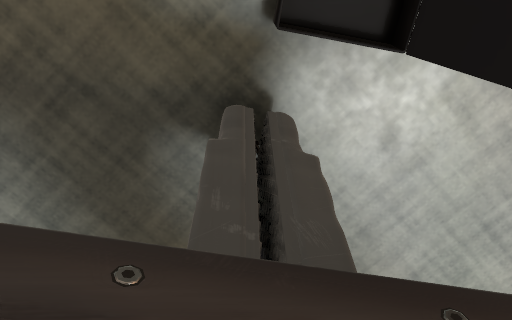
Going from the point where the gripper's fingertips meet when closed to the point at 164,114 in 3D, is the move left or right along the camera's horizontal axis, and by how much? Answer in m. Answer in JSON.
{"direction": "left", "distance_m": 0.039}

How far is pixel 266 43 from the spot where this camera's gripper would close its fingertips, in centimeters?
3.8

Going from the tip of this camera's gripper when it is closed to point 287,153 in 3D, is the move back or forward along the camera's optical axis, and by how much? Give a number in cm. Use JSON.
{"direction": "back", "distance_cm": 4.1}

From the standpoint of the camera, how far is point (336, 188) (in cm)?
21.4

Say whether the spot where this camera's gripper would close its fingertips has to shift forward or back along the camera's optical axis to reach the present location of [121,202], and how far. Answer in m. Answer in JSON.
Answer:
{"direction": "forward", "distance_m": 0.028}

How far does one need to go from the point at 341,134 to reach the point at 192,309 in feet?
0.496

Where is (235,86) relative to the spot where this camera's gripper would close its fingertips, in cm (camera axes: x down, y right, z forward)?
(-2.2, -0.8, 0.9)

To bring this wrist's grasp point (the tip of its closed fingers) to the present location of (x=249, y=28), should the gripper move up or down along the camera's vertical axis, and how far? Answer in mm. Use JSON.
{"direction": "up", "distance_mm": 43}

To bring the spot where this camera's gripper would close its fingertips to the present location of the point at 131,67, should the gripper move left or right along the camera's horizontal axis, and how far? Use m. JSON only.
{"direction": "left", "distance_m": 0.050}

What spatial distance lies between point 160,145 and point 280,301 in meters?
0.145

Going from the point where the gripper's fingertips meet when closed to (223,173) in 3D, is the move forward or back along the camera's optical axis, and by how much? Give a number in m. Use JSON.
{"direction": "back", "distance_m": 0.061}

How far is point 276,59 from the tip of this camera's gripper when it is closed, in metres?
0.034

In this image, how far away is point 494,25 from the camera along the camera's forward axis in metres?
0.145

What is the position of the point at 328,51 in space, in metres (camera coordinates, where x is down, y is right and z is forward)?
(-0.044, 0.030, 0.190)

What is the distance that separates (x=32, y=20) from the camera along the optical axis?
18.2 cm

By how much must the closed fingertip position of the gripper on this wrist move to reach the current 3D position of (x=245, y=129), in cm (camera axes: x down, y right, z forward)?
(-0.1, -0.3, -2.7)

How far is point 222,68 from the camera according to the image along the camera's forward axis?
0.191 metres

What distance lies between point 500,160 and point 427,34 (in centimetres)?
8.2

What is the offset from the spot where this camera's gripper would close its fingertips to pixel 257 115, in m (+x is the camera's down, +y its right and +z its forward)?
(-0.010, 0.001, 0.014)

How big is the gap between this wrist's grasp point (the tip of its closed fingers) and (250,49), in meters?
0.036
